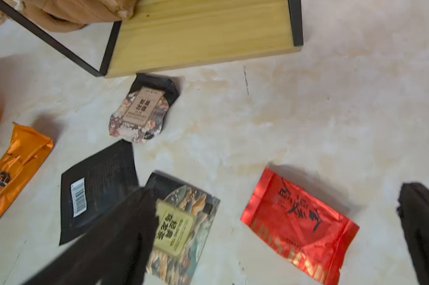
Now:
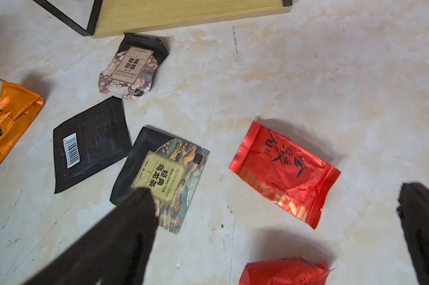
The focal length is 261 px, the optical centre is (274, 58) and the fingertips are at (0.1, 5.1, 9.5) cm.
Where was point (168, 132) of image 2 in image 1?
[178, 179]
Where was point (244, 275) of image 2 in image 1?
out of view
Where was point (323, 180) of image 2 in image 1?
[341, 236]
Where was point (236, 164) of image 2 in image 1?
[248, 216]
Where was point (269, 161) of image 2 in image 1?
[283, 213]
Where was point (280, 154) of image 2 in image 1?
[295, 206]
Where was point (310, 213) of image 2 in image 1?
[328, 273]
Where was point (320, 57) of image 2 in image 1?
[332, 99]
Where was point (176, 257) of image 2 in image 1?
out of view
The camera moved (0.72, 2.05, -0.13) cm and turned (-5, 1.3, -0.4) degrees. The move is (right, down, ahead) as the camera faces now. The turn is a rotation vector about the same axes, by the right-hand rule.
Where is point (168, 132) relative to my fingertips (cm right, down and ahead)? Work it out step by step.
Same point in image 1: (178, 179)
Lens distortion: small, but non-square pixels can throw off triangulation
Depth by eye ≈ 31.7 cm
Right of the camera ≈ -12.8 cm
Down from the camera ≈ 8.4 cm
From the fingertips = (right, down, depth) − fingertips = (-12.8, 8.4, 31.7) − (0.1, 5.1, 9.5) = (-12.9, 3.3, 22.2) cm
Between the fingers? no
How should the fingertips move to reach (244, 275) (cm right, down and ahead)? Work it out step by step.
Same point in image 1: out of view, so can't triangulate
Depth by eye ≈ 22.0 cm
Right of the camera ≈ -2.5 cm
Down from the camera ≈ 17.1 cm
From the fingertips = (right, down, depth) − fingertips = (-2.5, 17.1, 22.0) − (0.1, 5.1, 9.5) = (-2.6, 12.0, 12.5) cm
Between the fingers? no
